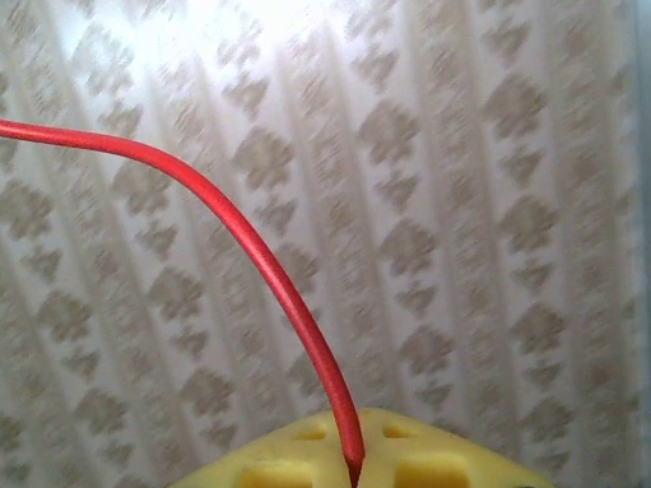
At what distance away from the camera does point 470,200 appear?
56.2 centimetres

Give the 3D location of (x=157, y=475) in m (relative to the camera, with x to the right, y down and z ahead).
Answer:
(-0.225, 0.310, 0.671)

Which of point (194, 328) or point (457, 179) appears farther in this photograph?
point (194, 328)

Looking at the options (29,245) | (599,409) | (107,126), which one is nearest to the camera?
(107,126)

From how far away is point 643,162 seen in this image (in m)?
0.53

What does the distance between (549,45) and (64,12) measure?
1.671 feet

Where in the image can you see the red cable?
[320,357]

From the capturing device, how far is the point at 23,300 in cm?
60.9

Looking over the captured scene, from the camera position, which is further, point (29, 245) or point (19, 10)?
point (29, 245)

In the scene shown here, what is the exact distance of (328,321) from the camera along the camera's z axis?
0.61 meters

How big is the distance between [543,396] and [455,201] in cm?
28.6

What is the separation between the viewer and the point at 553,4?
504 mm

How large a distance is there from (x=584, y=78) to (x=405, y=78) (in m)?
0.19

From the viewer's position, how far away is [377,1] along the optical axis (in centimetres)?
51.0

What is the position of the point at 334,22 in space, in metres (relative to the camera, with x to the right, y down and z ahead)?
(0.009, -0.231, 0.517)

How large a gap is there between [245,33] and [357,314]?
33.8 cm

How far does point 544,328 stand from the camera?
1.972 feet

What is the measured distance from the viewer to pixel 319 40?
20.57 inches
